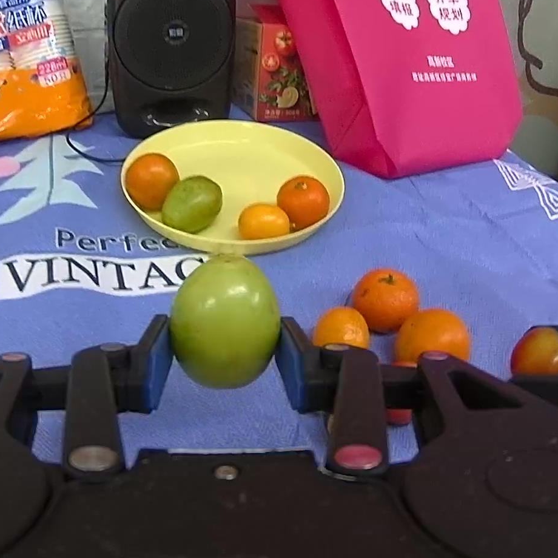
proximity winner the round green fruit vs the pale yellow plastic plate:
round green fruit
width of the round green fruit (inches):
1.4
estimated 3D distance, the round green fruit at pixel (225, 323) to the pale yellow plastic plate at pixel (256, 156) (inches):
12.4
